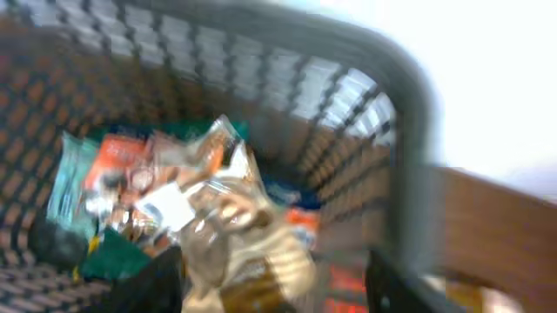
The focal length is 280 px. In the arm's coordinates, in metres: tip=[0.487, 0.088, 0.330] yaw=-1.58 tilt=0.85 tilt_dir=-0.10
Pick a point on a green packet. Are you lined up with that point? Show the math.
Green packet: at (80, 150)
Spot straight below the gripper: (254, 274)
Gap right in the picture ≈ -0.243 m
Gap up in the picture ≈ 0.156 m
Picture right, in the arm's axes = (cos(yaw), sin(yaw)) = (cos(-1.58), sin(-1.58)) = (-0.009, -1.000)
Picture up, in the arm's axes = (-sin(yaw), cos(yaw)) = (1.000, -0.009)
Move = gap right * picture right + gap up * picture up = -0.243 * (-0.009, -1.000) + 0.156 * (1.000, -0.009) = (0.158, 0.242) m
Goal = tip + move = (0.487, 0.088) + (0.158, 0.242) = (0.645, 0.330) m
Distance to move = sqrt(0.158^2 + 0.242^2) = 0.289 m
Lined up (within 0.02 m)? 0.289 >= 0.02, so no
